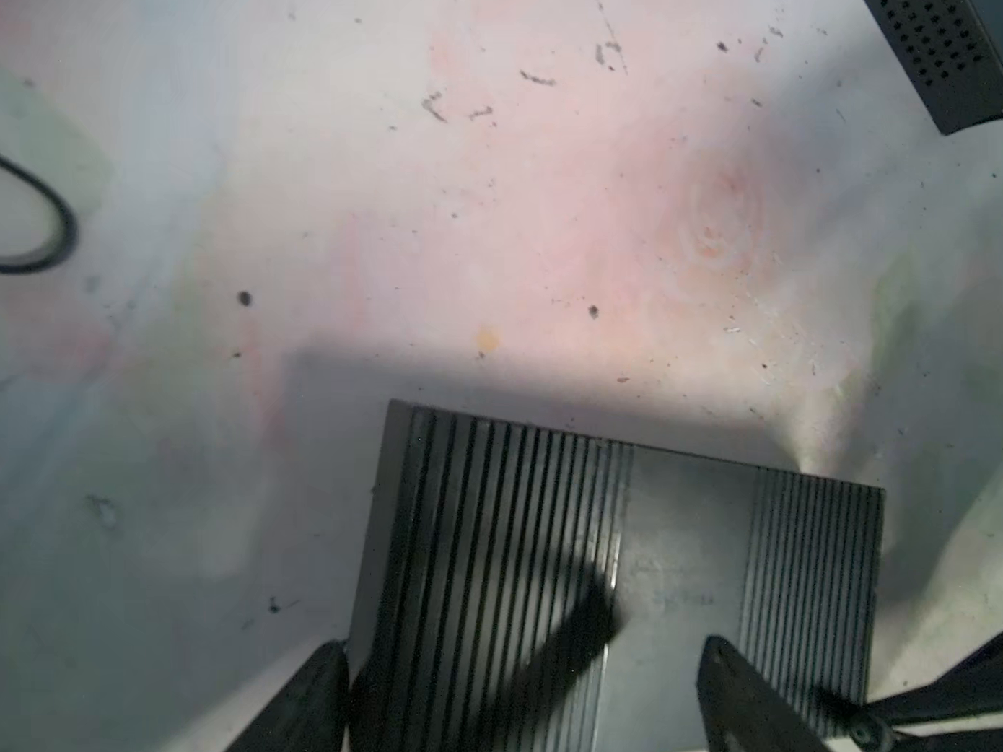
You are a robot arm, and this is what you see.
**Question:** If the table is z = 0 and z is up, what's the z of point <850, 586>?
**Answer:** Its height is 2.4 centimetres.

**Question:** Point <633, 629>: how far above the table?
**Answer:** Its height is 2.8 centimetres.

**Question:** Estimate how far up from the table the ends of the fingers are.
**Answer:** I'd estimate 3.0 centimetres.

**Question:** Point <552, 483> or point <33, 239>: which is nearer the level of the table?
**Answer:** Point <33, 239> is lower.

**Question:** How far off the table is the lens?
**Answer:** It's 11.8 centimetres up.

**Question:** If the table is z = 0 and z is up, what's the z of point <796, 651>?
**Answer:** Its height is 2.5 centimetres.

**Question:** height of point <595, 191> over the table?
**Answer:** It's 0.0 centimetres up.

